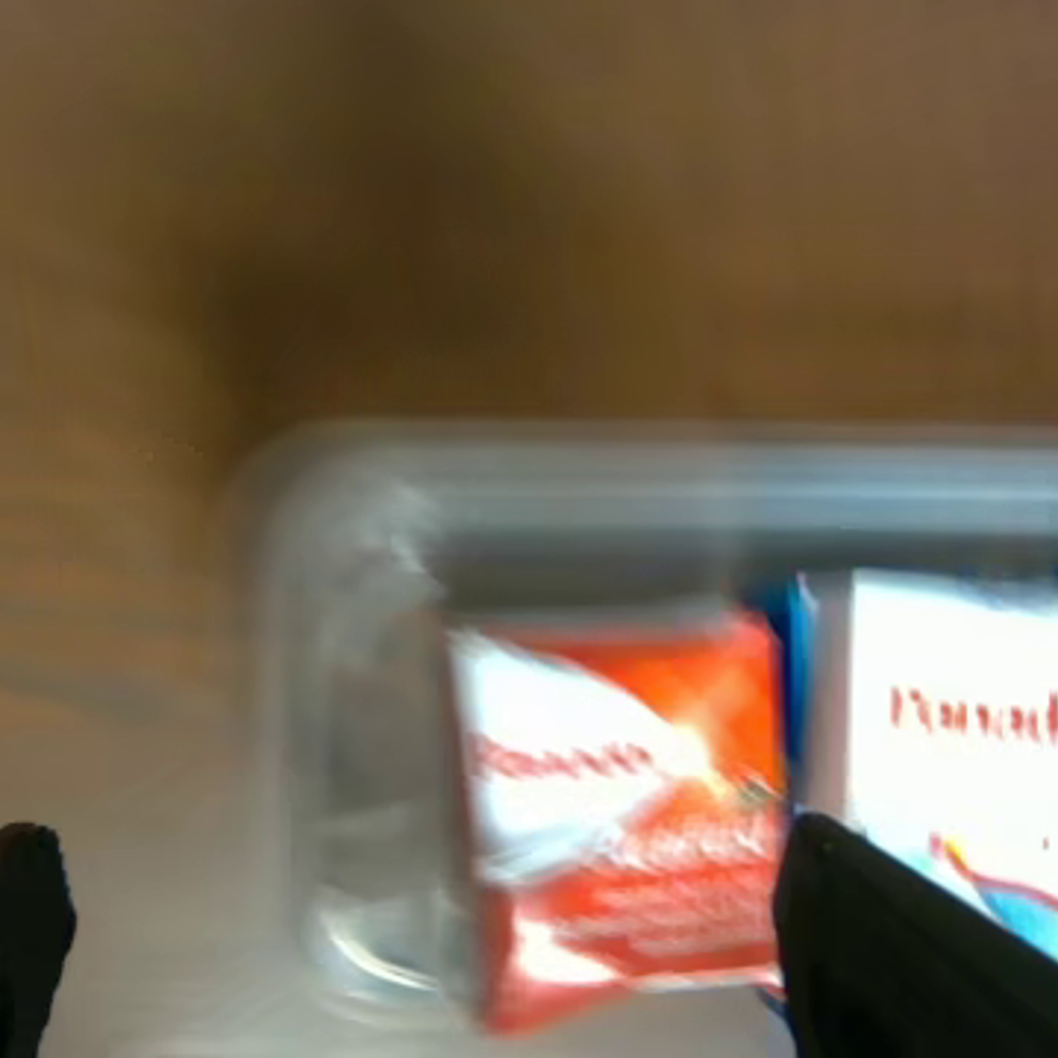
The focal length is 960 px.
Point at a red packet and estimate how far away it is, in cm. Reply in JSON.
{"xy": [621, 730], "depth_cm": 20.4}
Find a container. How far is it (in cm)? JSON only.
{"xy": [433, 518], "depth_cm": 24.4}
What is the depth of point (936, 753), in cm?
20.1
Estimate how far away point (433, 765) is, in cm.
23.8
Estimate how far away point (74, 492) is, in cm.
23.4
